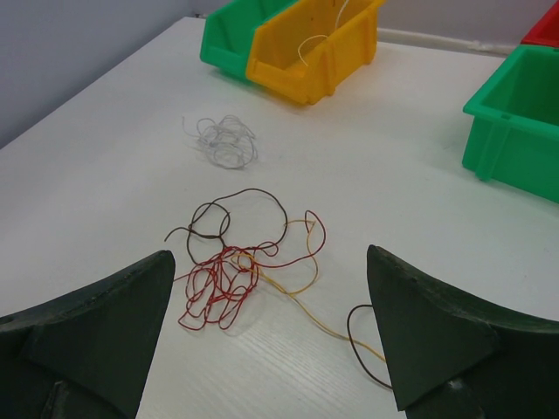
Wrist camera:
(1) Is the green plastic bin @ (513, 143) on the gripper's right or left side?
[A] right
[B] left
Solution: [A] right
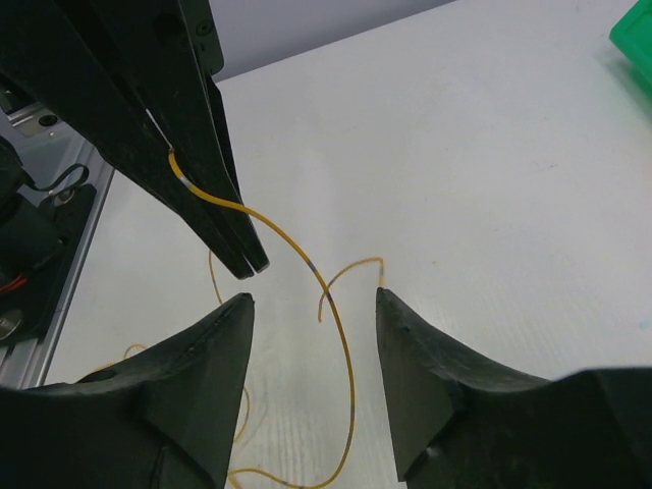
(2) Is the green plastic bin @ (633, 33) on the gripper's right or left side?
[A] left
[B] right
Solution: [B] right
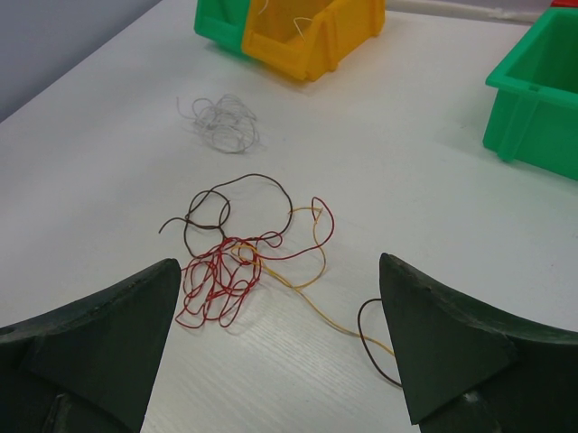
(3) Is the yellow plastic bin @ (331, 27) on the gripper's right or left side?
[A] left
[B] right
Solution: [B] right
